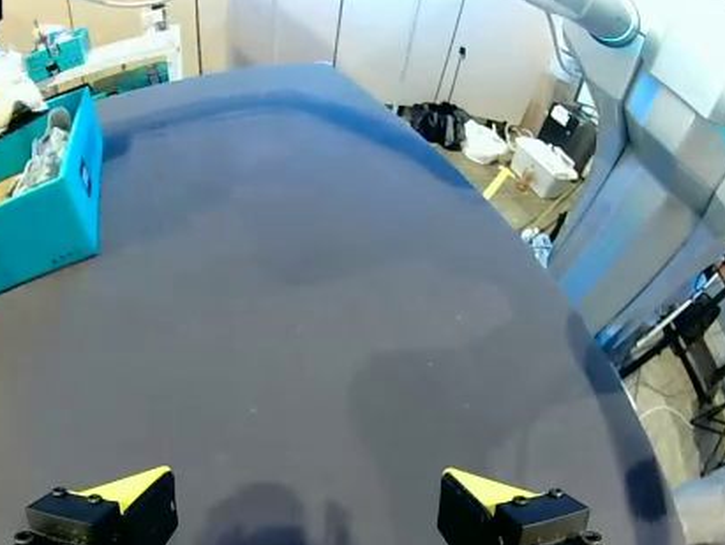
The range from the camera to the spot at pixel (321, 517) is 280 millimeters.
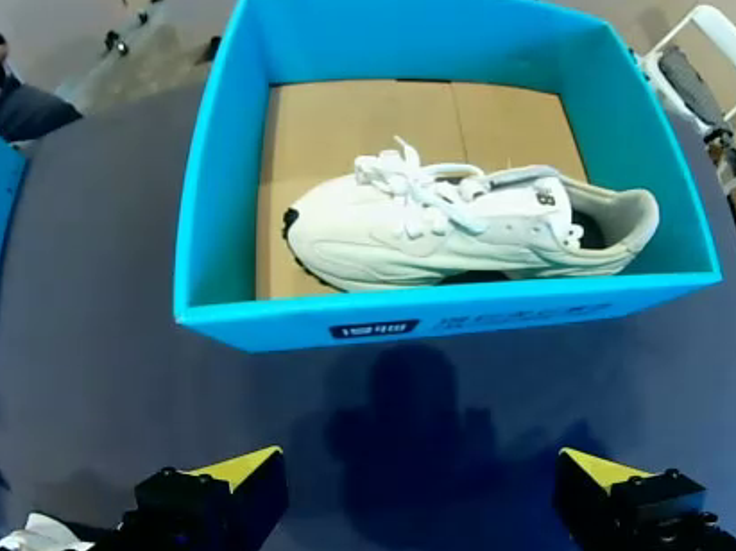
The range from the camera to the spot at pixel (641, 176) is 281 millimeters.
